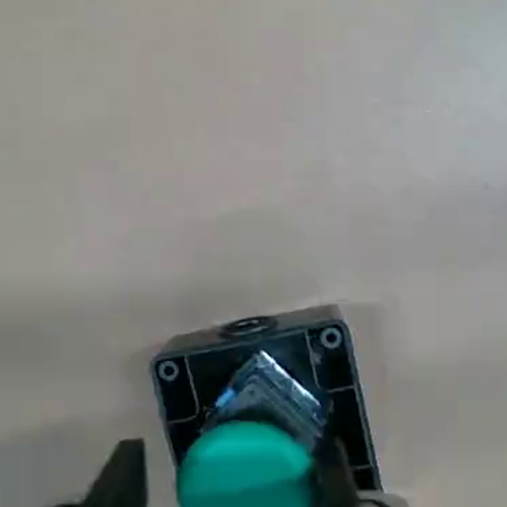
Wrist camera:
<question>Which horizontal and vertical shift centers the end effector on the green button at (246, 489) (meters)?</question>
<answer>right 0.004; down 0.001</answer>
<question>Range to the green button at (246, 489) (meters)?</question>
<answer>0.140</answer>
